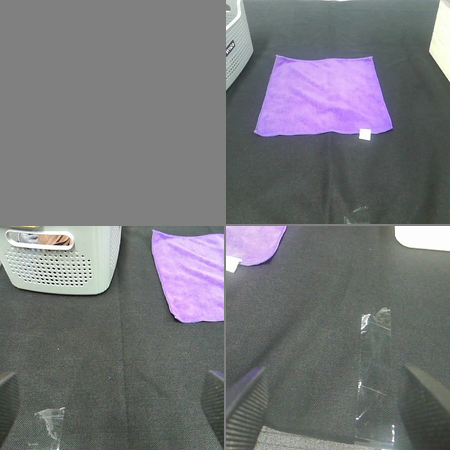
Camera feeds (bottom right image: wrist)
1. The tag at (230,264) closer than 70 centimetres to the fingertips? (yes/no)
yes
